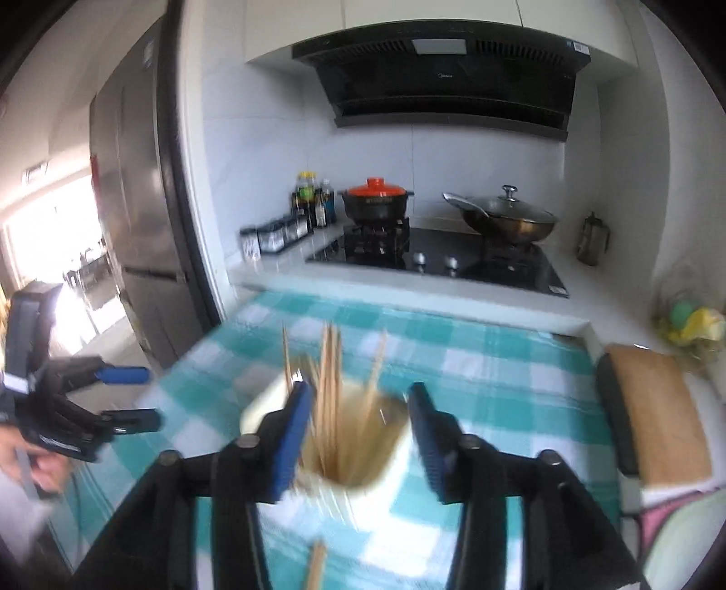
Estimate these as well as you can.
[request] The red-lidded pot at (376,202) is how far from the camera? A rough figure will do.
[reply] About 81 cm
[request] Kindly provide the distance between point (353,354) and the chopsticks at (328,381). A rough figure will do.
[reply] About 23 cm
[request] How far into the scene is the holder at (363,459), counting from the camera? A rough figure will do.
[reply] About 29 cm
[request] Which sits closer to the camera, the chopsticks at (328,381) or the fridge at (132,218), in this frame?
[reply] The chopsticks
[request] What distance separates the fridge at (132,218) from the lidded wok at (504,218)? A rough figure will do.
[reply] About 139 cm
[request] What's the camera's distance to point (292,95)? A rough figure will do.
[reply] About 90 cm
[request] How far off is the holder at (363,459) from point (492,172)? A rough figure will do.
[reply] About 106 cm
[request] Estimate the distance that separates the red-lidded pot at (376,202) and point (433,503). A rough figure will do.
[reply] About 78 cm
